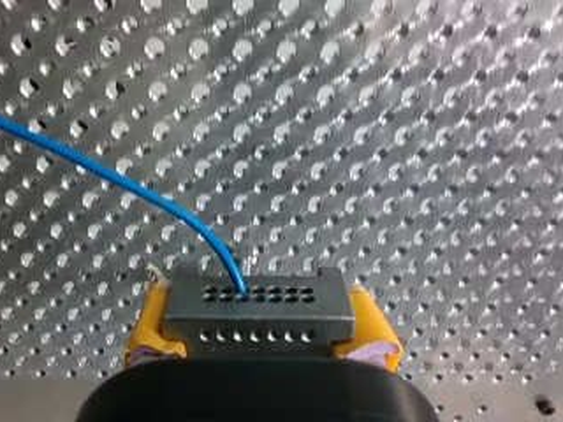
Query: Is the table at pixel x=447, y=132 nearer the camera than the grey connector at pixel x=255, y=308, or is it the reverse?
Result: The grey connector.
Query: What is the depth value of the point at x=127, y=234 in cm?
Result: 28.8 cm.
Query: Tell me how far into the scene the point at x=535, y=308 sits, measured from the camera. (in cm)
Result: 32.5 cm.
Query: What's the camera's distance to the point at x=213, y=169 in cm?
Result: 27.1 cm.
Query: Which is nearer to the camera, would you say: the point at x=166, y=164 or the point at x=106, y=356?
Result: The point at x=166, y=164.
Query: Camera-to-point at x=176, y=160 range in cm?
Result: 26.8 cm.
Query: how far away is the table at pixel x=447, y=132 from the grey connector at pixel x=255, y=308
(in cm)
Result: 17.6 cm.
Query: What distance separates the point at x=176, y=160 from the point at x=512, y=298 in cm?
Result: 21.2 cm.
